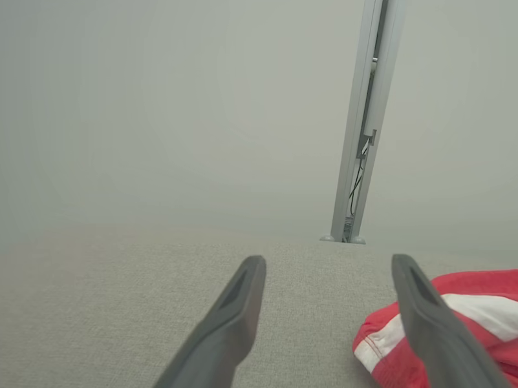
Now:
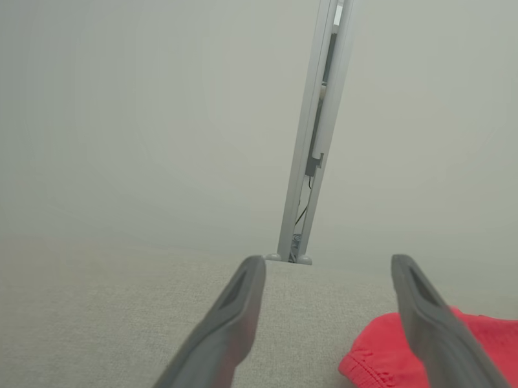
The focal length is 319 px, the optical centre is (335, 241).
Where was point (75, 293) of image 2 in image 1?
[156, 276]
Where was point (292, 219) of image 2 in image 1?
[345, 200]
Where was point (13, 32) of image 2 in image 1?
[73, 32]
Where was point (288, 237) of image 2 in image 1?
[341, 220]
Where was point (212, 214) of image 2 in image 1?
[267, 199]
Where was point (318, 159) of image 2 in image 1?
[370, 136]
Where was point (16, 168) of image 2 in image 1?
[86, 163]
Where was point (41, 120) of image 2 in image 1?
[105, 116]
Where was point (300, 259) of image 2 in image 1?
[353, 240]
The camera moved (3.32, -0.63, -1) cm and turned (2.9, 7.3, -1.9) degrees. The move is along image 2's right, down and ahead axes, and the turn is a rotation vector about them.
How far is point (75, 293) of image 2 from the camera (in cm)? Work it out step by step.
Match in image 1: (156, 276)
Lens distortion: too large to triangulate
Depth by eye ≈ 31.8 cm
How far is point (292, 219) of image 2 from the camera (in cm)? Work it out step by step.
Match in image 1: (345, 200)
Lens distortion: small
Corrected for the turn = (345, 200) rotated by (-2.9, -7.3, 1.9) degrees = (305, 216)
Shift in x = 305 - 292 = 13 px
Pixels from centre = 305 - 335 = -30 px
Depth = (focal length · move right - pixels from centre · move ahead) / shift = (319 · 3.32 - (-30) · (-1)) / 13 = (1059.08 - 30) / 13 = 1029.08 / 13 = 79.2 cm
